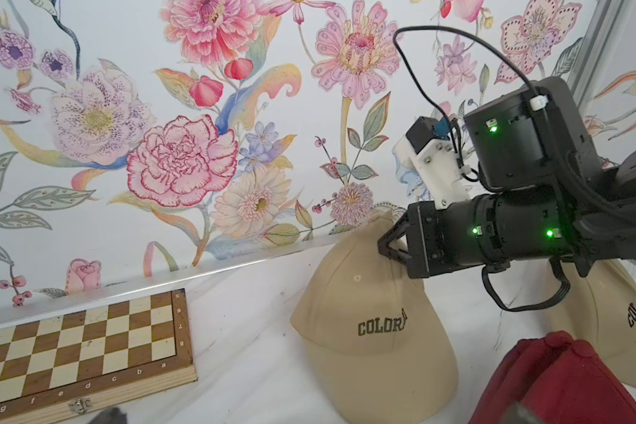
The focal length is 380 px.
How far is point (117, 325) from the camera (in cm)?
46.2
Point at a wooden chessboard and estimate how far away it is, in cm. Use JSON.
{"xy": [49, 369], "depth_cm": 41.2}
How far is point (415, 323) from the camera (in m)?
0.470
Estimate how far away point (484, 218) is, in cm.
32.6
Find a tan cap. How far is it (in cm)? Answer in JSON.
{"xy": [364, 320], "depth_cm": 42.7}
